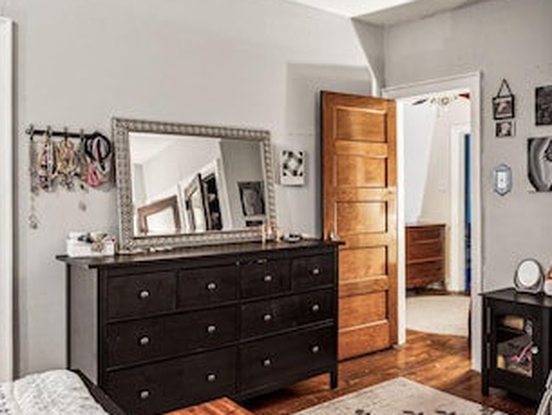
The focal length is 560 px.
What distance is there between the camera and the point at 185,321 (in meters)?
3.12

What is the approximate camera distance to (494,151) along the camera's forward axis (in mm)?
3853

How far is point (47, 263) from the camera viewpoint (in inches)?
128

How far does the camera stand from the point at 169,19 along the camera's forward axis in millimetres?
3603

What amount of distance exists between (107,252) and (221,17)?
172 cm

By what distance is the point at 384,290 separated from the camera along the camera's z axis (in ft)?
14.8

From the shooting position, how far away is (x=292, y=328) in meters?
3.53

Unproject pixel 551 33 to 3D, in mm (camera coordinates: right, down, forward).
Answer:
(1831, -1155, 3465)

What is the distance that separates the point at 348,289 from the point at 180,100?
187 centimetres

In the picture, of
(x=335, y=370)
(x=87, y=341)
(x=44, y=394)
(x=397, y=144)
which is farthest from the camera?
(x=397, y=144)

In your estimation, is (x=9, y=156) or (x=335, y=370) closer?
(x=9, y=156)

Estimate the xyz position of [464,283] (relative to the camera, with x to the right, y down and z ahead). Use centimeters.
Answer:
(240, 96, 686)

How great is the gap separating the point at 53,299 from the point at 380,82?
300 centimetres

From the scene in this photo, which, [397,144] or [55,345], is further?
[397,144]

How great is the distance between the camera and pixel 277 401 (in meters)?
3.56

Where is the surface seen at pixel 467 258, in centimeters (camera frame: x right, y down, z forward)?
(245, 64, 686)

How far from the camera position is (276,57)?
4085 millimetres

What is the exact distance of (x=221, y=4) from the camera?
150 inches

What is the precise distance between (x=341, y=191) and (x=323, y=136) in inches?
17.4

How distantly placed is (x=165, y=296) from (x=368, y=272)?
1907 millimetres

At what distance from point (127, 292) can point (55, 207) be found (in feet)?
2.32

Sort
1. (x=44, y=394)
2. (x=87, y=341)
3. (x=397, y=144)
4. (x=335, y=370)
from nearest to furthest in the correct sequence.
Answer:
(x=44, y=394)
(x=87, y=341)
(x=335, y=370)
(x=397, y=144)

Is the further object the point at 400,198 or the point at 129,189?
the point at 400,198
